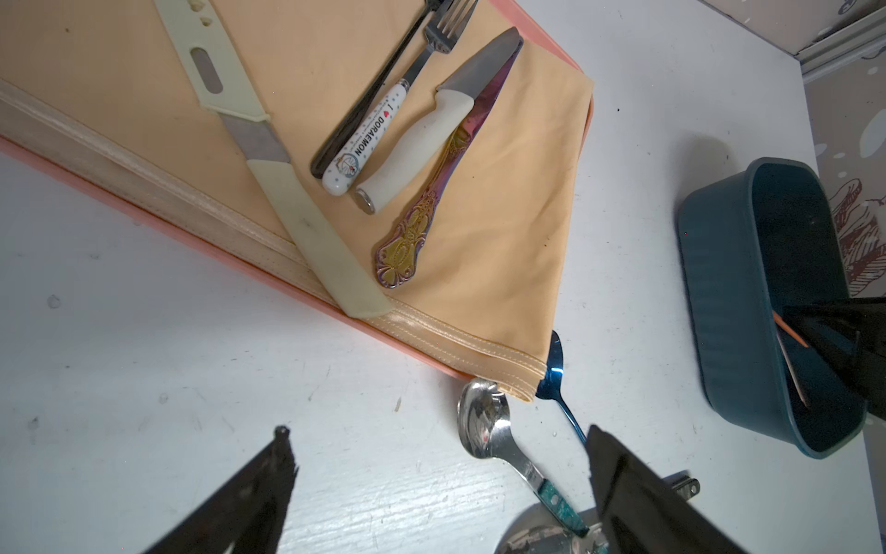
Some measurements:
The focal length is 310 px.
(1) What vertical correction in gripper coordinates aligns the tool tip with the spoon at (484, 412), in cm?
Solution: down 7.2cm
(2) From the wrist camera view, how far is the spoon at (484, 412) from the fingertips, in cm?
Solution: approximately 10.6cm
